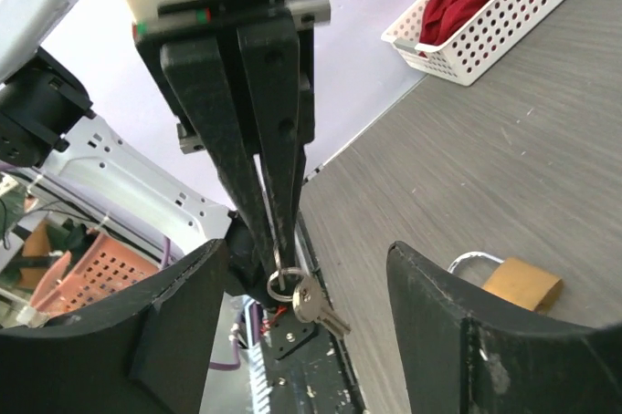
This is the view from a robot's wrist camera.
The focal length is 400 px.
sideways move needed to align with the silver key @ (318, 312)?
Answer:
0.006 metres right
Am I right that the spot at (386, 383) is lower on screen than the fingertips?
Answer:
yes
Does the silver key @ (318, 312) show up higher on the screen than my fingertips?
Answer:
no
